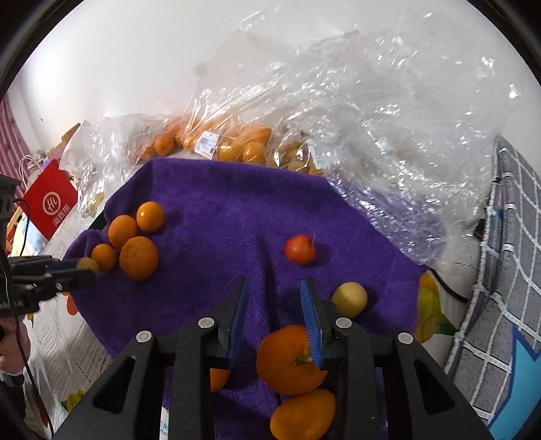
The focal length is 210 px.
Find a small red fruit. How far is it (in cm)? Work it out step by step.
Location: (299, 248)
Edges: (297, 235), (303, 265)
Apparent span = √((303 − 297)² + (265 − 235)²) = 31 px
Physical span ≈ 2.3 cm
Depth = focal length × physical span ÷ apparent span = 210 × 2.3 ÷ 31 = 15.6 cm
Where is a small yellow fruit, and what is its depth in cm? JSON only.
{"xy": [350, 298], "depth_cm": 12.1}
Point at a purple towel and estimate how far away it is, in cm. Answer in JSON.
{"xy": [232, 217], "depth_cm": 20.4}
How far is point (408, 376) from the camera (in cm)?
4.6
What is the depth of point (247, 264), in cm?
16.6
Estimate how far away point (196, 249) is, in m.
0.185
